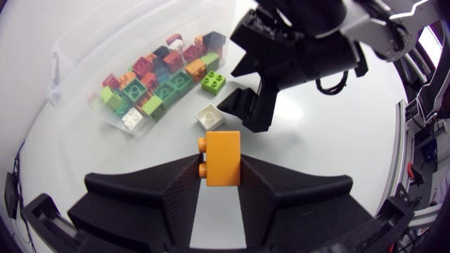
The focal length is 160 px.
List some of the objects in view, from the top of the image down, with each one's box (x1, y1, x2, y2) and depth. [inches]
white toy brick: [168, 39, 184, 52], 7.0 in
red toy brick: [183, 45, 203, 63], 8.4 in
red toy brick: [163, 51, 184, 73], 7.6 in
lime green toy brick: [200, 52, 219, 72], 10.5 in
red toy brick: [132, 57, 154, 78], 6.1 in
lime green toy brick: [201, 71, 226, 96], 10.4 in
lime green toy brick: [169, 72, 193, 96], 9.4 in
red toy brick: [141, 72, 159, 93], 7.2 in
red toy brick: [102, 74, 120, 89], 5.1 in
lime green toy brick: [122, 79, 147, 103], 6.8 in
lime green toy brick: [154, 82, 179, 108], 8.9 in
lime green toy brick: [101, 86, 122, 110], 5.6 in
lime green toy brick: [141, 96, 167, 122], 9.1 in
lime green toy brick: [115, 99, 131, 118], 7.0 in
white toy brick: [195, 104, 224, 131], 9.5 in
white toy brick: [122, 108, 147, 131], 8.1 in

